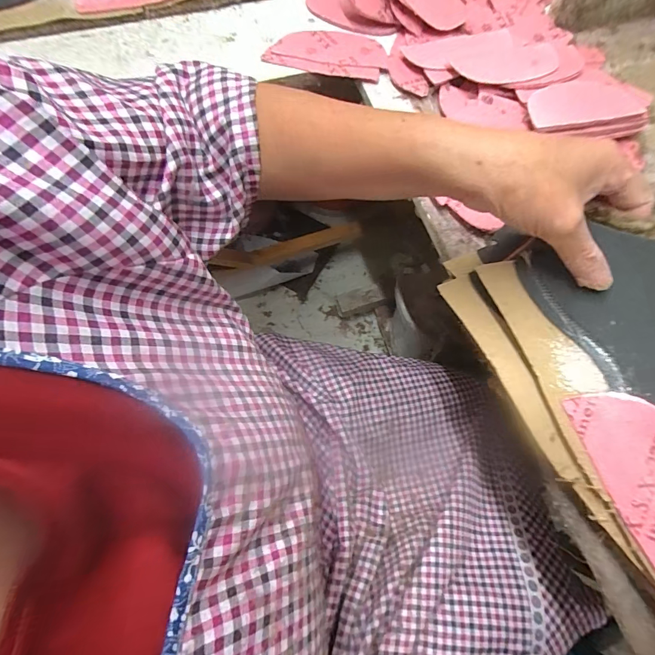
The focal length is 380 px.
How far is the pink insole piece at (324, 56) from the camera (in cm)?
46.2
